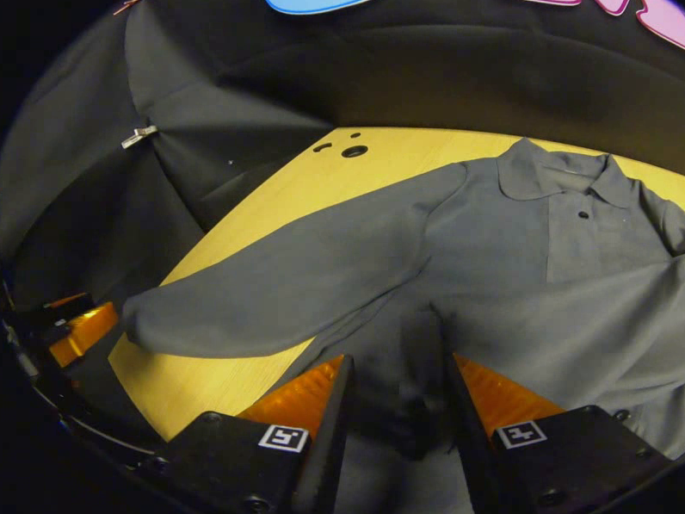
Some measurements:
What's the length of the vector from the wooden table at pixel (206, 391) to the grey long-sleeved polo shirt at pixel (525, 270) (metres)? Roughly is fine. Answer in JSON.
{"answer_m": 0.38}
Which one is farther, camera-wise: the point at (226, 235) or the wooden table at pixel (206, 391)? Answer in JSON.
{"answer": "point at (226, 235)"}
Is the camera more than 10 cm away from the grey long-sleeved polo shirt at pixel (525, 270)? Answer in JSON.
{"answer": true}
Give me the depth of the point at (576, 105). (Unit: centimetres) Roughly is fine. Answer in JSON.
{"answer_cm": 28}
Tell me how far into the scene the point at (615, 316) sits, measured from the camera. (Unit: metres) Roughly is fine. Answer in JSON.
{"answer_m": 0.15}
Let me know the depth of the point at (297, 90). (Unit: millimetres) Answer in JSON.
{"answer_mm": 550}
